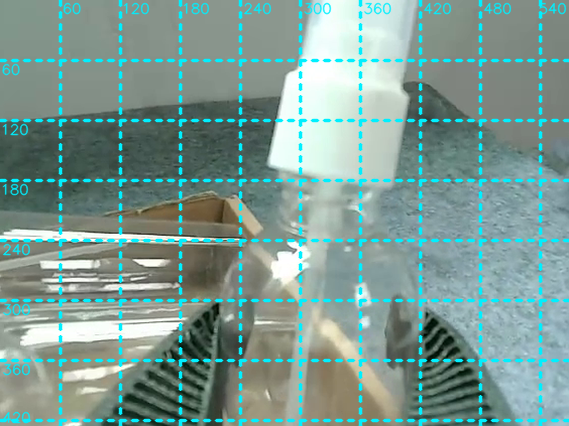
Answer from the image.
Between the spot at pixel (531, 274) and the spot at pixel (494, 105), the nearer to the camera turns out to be the spot at pixel (531, 274).
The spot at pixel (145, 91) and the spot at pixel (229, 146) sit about 8.3 cm from each other.
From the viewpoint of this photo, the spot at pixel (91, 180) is 26.6 cm away.
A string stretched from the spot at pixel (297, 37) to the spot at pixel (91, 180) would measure 20.2 cm.
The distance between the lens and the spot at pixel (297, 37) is 37.1 cm.
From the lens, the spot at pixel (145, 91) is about 34.1 cm away.
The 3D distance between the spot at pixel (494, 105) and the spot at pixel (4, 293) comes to 54.7 cm.
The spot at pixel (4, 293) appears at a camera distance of 13.5 cm.
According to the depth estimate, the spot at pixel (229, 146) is 31.2 cm from the camera.
